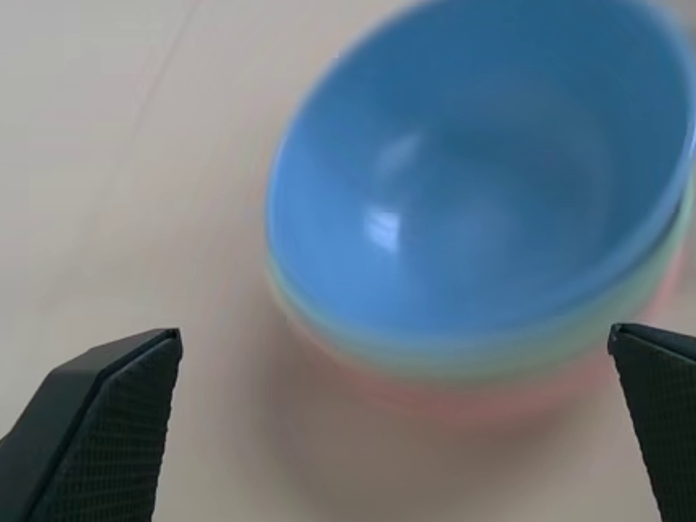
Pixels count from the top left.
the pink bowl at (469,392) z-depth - 0.191 m
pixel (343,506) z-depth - 0.213 m
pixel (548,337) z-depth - 0.176 m
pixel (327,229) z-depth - 0.245 m
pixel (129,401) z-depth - 0.079 m
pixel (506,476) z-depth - 0.207 m
